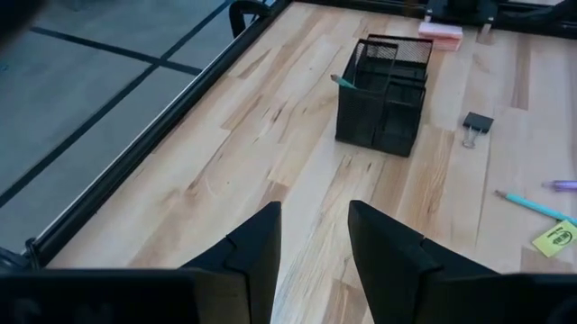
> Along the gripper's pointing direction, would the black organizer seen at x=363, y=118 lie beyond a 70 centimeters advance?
No
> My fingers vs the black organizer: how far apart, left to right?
Right by 8.3 centimeters
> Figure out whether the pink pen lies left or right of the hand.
Right
